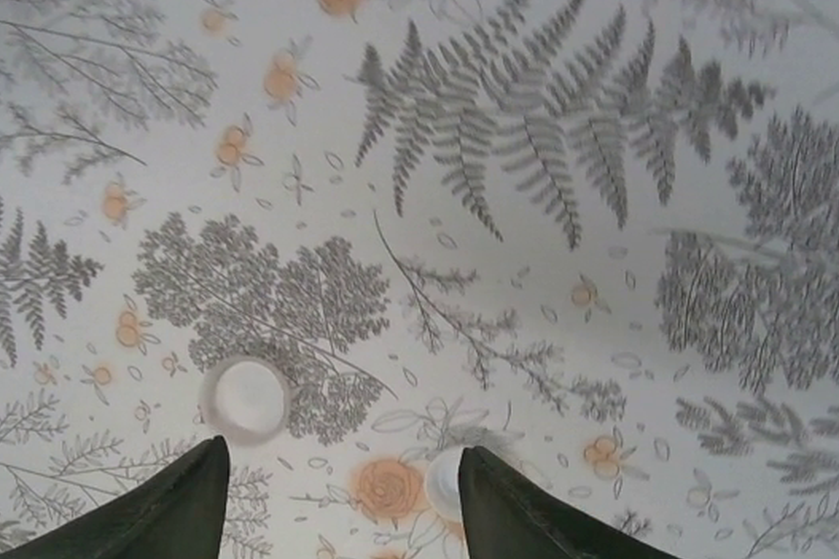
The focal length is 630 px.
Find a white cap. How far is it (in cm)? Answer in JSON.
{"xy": [247, 394], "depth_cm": 28.4}
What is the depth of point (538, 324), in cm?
25.7
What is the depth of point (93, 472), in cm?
30.8
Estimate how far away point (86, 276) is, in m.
0.298
